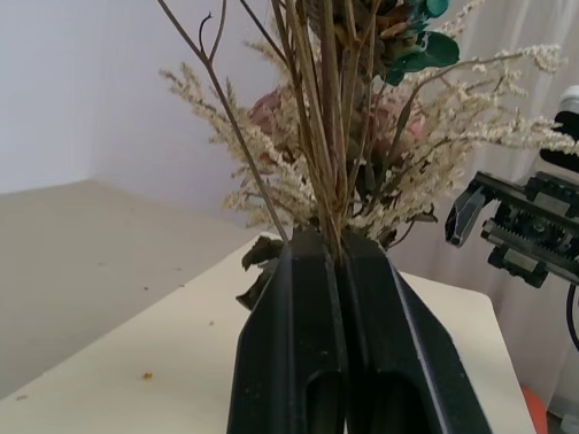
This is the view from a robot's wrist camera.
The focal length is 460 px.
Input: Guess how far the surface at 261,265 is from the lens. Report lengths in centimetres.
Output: 25.4 centimetres
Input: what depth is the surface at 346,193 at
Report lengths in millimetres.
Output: 98 millimetres
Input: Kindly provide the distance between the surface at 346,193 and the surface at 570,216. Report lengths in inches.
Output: 9.0 inches
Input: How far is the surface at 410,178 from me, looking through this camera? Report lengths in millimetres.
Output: 203 millimetres
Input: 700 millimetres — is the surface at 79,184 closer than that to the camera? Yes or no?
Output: no
